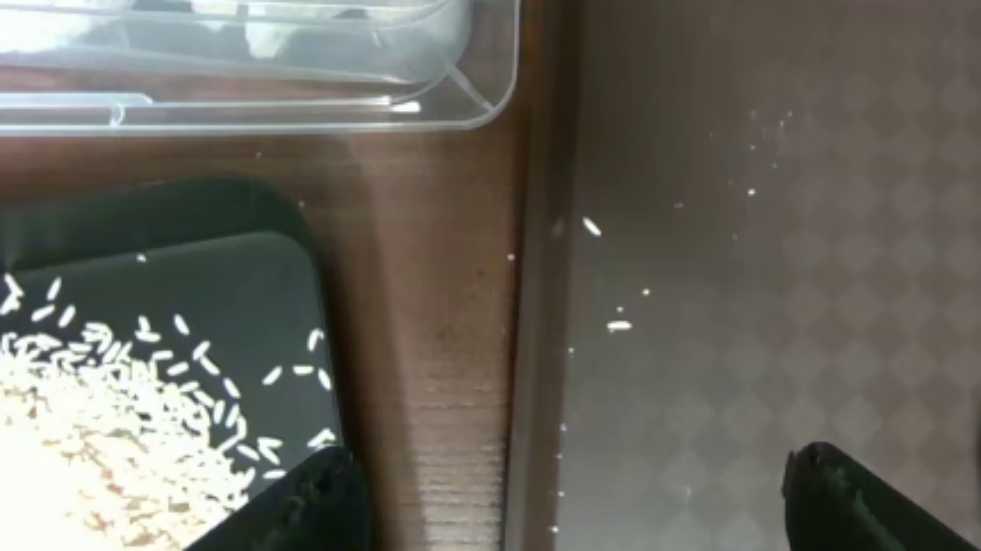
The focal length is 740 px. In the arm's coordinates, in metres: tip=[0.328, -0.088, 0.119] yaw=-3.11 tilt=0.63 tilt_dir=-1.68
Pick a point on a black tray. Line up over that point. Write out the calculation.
Black tray: pixel (187, 247)
Where the gripper would land: (521, 408)
Gap right in the picture ~ -0.099 m
Gap up in the picture ~ 0.045 m
Picture right, in the arm's axes = (cos(yaw), sin(yaw)) = (cos(-3.11), sin(-3.11)) = (-1.000, -0.032)
Picture up, in the arm's axes = (-sin(yaw), cos(yaw)) = (0.032, -1.000)
Move = gap right * picture right + gap up * picture up = -0.099 * (-1.000, -0.032) + 0.045 * (0.032, -1.000) = (0.100, -0.042) m
Goal = tip + move = (0.328, -0.088) + (0.100, -0.042) = (0.428, -0.130) m
Distance to move = sqrt(0.100**2 + (-0.042)**2) = 0.108 m
Lined up before the move (within 0.02 m)? 0.108 >= 0.02, so no
